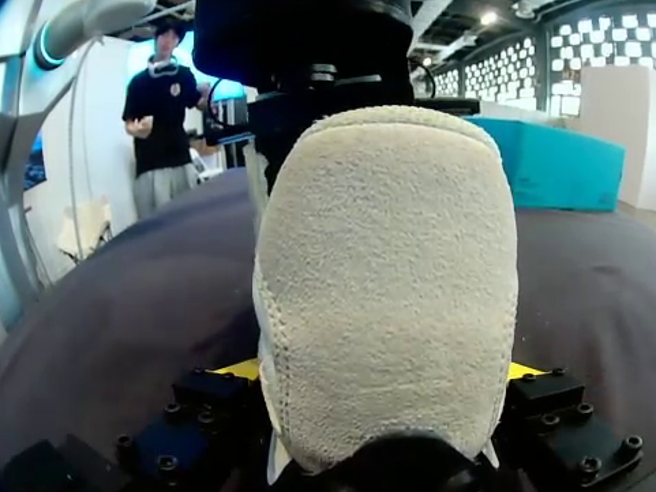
### Estimate the distance between the camera and pixel x=550, y=36.
A. 23 feet B. 11 feet C. 2 feet D. 5 feet
B

### Tell me how far into the scene pixel x=514, y=56 sits, measured from the camera.
A. 10 feet B. 7 feet C. 20 feet D. 14 feet
D

### What is the depth value of pixel x=162, y=172?
A. 7 feet B. 4 feet
B

